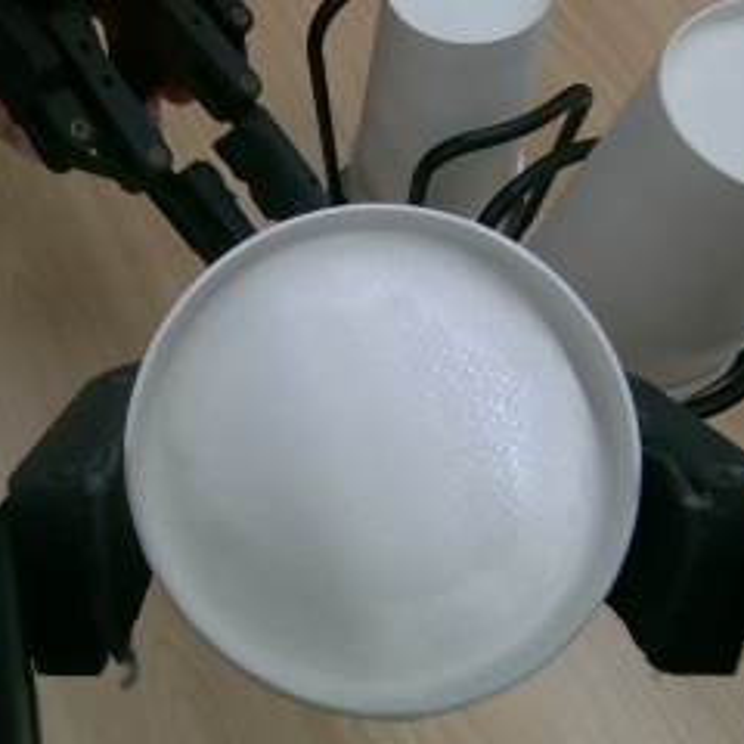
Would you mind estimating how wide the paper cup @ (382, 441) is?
About 57 millimetres across.
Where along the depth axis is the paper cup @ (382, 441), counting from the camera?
I'd say 78 millimetres.
